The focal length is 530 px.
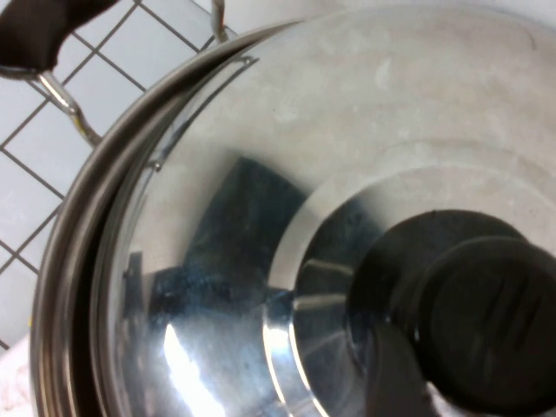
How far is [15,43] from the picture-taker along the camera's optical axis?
116mm

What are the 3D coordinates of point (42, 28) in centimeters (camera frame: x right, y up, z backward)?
(-5.2, 4.3, -11.8)

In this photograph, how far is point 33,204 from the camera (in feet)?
0.987

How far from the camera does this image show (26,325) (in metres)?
0.286

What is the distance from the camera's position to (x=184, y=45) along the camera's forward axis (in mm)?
336

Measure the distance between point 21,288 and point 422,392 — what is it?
10.24 inches

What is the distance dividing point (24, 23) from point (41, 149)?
0.683 feet

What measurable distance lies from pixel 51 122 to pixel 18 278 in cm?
9.3

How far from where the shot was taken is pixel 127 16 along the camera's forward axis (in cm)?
33.2

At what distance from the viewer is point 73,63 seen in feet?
1.055

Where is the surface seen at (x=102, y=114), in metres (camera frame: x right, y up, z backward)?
(-0.105, 0.064, -0.320)

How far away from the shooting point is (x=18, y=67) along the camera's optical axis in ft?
0.381

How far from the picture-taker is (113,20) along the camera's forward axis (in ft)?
1.084

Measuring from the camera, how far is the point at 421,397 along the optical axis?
84mm

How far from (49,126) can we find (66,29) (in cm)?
21.2

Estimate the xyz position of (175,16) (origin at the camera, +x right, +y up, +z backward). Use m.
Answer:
(-0.064, 0.129, -0.337)
